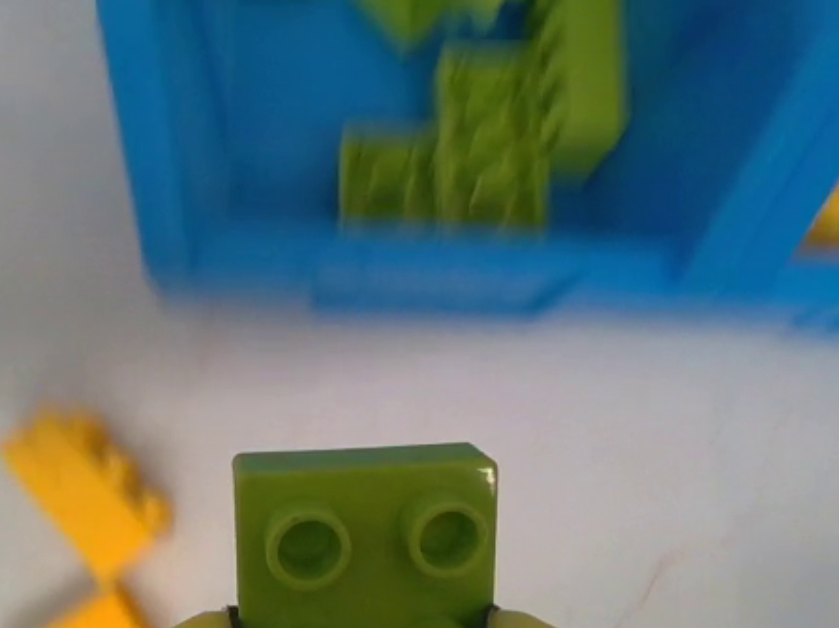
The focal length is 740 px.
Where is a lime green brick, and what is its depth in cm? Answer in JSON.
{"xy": [383, 167], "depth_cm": 23.2}
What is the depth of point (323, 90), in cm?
25.3
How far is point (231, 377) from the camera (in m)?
0.238
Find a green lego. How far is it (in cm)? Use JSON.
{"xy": [363, 544], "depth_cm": 8.3}
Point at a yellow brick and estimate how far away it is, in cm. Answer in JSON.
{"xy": [106, 627], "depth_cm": 20.8}
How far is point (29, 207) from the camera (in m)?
0.242
